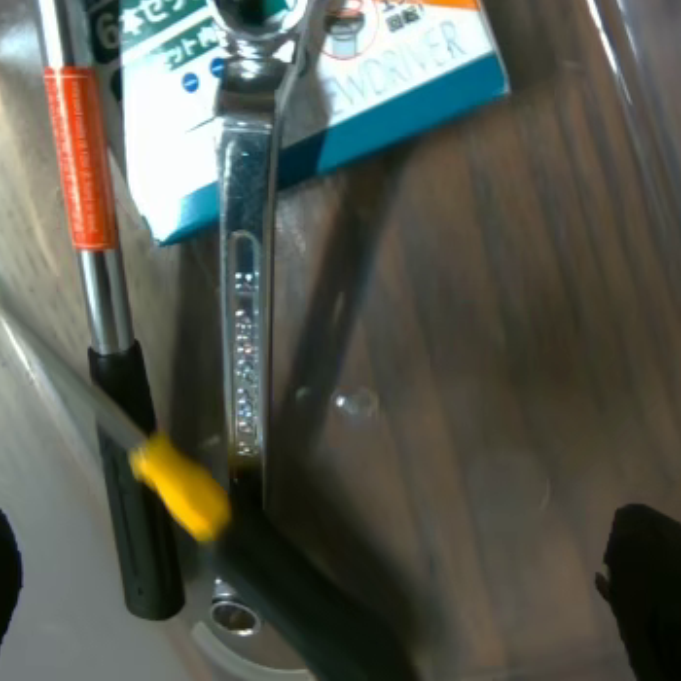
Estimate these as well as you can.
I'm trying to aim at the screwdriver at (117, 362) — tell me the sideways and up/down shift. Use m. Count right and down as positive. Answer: (-0.041, -0.005)
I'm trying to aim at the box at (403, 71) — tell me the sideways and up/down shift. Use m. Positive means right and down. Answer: (+0.019, -0.066)
